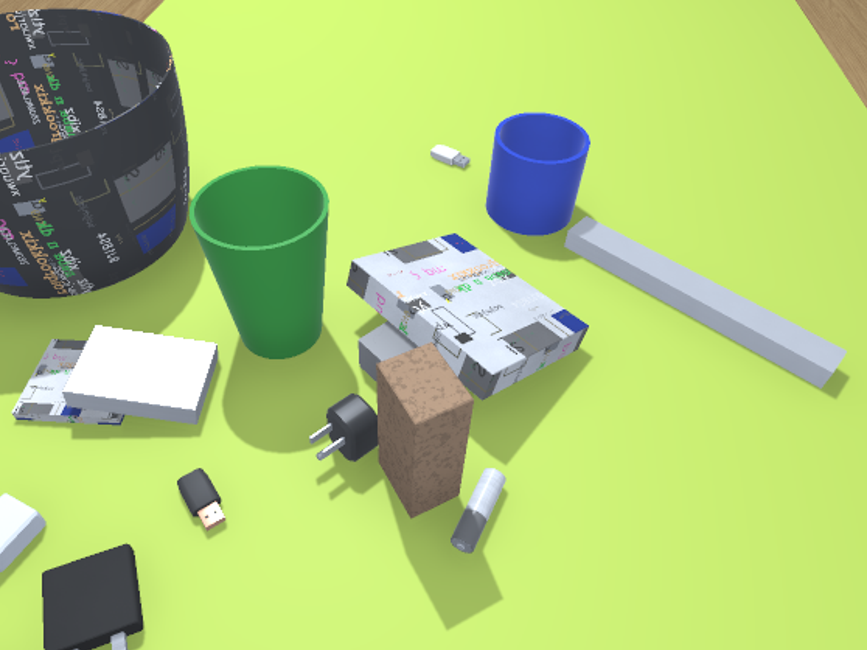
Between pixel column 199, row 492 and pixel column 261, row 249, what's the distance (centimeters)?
15 centimeters

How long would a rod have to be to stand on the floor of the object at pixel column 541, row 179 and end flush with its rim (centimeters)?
7 centimeters

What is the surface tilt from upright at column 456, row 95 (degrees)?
90°

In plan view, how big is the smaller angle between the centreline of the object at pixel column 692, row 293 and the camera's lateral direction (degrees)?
42°

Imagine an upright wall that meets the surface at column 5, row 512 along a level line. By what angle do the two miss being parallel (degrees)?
90°

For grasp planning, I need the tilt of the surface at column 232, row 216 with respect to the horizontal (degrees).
83°

